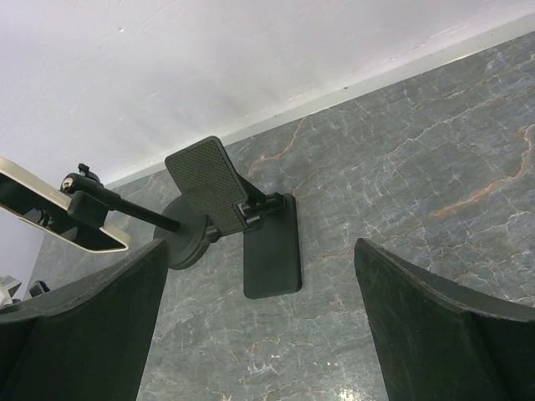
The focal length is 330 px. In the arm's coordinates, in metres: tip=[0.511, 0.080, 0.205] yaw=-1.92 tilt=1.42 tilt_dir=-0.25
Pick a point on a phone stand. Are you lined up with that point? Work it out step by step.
Phone stand: pixel (252, 226)
Going straight down, the gripper lands at: (381, 313)
Gap right in the image ≈ -0.085 m
Gap up in the image ≈ 0.076 m
Image right, in the arm's axes = (cos(yaw), sin(yaw)) = (cos(-1.92), sin(-1.92)) = (-0.342, -0.940)
Image up, in the arm's axes = (-sin(yaw), cos(yaw)) = (0.940, -0.342)
Move = gap right × image right + gap up × image up = -0.085 × (-0.342, -0.940) + 0.076 × (0.940, -0.342) = (0.101, 0.054) m
New position = tip + move = (0.511, 0.080) + (0.101, 0.054) = (0.612, 0.134) m
Length of the move = √(0.101² + 0.054²) = 0.115 m
Lined up (within 0.02 m)? 0.115 ≥ 0.02, so no
